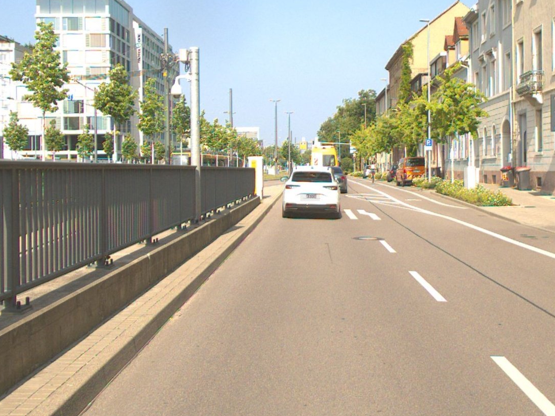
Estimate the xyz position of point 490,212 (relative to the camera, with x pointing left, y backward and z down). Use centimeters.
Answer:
(-790, -3011, 15)

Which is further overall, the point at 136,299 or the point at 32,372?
the point at 136,299

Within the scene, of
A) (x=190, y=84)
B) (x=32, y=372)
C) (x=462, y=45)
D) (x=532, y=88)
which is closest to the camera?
(x=32, y=372)

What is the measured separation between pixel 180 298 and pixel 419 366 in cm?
341

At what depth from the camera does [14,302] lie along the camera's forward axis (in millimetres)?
5763

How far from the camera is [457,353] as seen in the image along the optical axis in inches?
276

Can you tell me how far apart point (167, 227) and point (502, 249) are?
799 cm

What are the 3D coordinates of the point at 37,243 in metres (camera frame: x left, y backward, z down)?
(1.81, -6.37, 0.25)

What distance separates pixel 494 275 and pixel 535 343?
16.9 ft

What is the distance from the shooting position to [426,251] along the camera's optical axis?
16.3 metres

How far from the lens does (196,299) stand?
9.88 metres

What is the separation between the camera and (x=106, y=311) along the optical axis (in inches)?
298

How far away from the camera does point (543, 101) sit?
38.9 metres

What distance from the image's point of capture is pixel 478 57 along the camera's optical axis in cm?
5278

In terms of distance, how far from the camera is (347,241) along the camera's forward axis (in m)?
18.3

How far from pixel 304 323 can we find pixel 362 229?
13663mm

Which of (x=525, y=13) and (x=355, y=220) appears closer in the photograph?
(x=355, y=220)

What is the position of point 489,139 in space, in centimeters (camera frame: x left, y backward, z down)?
(-1346, -5130, -413)

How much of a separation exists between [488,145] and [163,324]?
4606 cm

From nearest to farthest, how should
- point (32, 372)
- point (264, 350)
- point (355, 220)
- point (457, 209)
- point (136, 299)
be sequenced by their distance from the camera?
1. point (32, 372)
2. point (264, 350)
3. point (136, 299)
4. point (355, 220)
5. point (457, 209)

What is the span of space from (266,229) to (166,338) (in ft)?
45.0

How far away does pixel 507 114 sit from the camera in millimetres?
46356

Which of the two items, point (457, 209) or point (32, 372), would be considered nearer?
point (32, 372)
